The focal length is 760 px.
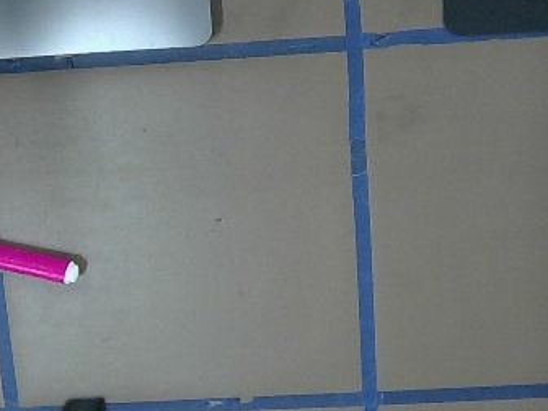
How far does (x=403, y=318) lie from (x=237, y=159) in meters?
0.154

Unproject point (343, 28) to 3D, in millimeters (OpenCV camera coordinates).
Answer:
(43, -111, 468)

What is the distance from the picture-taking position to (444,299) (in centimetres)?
51.0

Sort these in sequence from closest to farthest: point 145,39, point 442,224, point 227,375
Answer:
point 145,39 < point 442,224 < point 227,375

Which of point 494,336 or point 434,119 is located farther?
point 494,336

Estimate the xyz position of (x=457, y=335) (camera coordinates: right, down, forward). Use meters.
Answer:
(0.122, 0.086, 0.516)

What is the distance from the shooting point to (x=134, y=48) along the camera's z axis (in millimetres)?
469

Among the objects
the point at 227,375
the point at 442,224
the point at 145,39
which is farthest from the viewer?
the point at 227,375

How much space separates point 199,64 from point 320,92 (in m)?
0.079

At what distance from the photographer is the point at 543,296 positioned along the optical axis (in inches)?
19.95

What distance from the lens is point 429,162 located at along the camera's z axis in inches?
19.19

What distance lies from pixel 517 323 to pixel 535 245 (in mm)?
55

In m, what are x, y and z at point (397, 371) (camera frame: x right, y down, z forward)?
(0.083, 0.111, 0.524)

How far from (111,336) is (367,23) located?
0.270 metres

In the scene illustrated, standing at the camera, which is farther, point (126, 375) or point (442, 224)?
point (126, 375)

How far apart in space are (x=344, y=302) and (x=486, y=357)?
10.3 cm

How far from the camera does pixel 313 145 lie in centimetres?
48.7

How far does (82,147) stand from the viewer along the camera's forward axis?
0.494 meters

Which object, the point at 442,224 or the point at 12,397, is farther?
the point at 12,397

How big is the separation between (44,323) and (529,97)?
354 mm

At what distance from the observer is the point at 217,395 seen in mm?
534

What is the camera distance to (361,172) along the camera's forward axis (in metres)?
0.491

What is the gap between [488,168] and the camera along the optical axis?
0.487 meters
